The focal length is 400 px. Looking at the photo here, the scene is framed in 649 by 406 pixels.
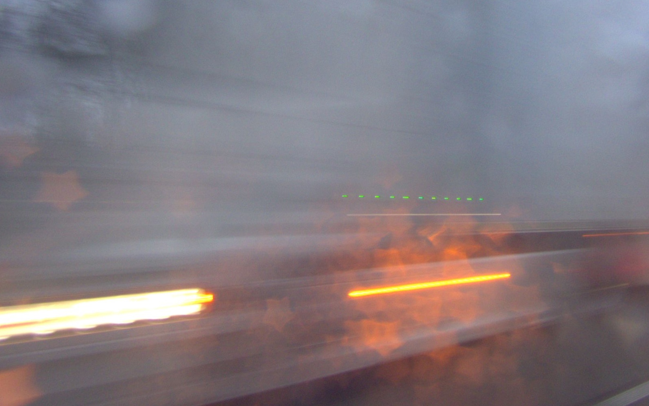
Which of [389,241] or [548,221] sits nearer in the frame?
[389,241]

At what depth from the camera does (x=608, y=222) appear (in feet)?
14.9

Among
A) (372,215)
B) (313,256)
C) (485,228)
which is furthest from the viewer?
(485,228)

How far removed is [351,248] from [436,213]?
0.86 meters

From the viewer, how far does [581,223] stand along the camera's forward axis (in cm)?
427

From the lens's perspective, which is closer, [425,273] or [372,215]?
[372,215]

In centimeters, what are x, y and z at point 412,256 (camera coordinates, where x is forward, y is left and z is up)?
(320, -71, -42)

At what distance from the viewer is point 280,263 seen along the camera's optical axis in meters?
2.72

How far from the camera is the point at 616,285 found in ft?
16.8

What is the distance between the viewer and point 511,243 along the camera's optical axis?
412 centimetres

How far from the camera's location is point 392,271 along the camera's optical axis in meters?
3.06

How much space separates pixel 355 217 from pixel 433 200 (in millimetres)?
767

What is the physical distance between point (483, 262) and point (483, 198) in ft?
2.08

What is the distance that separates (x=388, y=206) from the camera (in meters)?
3.12

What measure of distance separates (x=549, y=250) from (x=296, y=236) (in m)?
2.93

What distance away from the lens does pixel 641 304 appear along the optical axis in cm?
520

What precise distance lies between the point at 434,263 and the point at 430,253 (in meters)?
0.09

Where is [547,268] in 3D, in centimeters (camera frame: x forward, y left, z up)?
(409, -234, -66)

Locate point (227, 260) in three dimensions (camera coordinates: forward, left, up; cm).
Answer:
(264, 63, -36)

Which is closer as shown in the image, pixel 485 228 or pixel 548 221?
pixel 485 228

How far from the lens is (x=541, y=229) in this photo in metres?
3.94

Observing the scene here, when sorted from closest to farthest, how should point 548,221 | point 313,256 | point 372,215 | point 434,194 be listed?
point 313,256
point 372,215
point 434,194
point 548,221

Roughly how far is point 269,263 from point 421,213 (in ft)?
4.32
